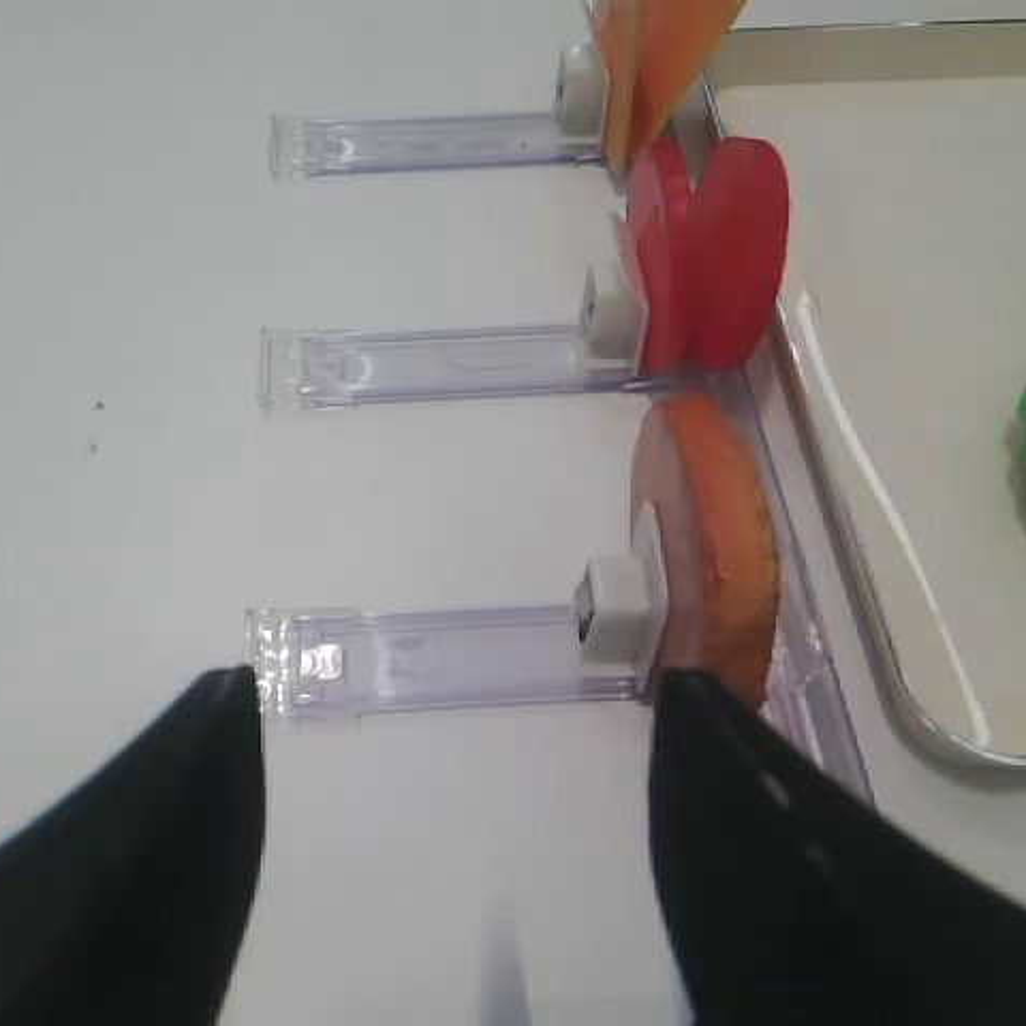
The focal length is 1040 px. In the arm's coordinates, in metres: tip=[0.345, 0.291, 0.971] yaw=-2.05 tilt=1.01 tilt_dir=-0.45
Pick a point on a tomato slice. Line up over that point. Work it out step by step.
Tomato slice: at (738, 212)
Spot straight below the gripper: (484, 1009)
Offset right in the image ≈ 0.094 m
Offset up in the image ≈ 0.230 m
Image right, in the arm's axes = (cos(yaw), sin(yaw)) = (cos(-2.05), sin(-2.05)) = (-0.461, -0.887)
Image up, in the arm's axes = (-sin(yaw), cos(yaw)) = (0.887, -0.461)
Move = offset right × image right + offset up × image up = 0.094 × (-0.461, -0.887) + 0.230 × (0.887, -0.461) = (0.161, -0.189) m
Target = tip + move = (0.345, 0.291) + (0.161, -0.189) = (0.506, 0.102) m
Length of the move = √(0.161² + (-0.189)²) = 0.248 m
Lined up before the move (within 0.02 m)? 0.248 ≥ 0.02, so no
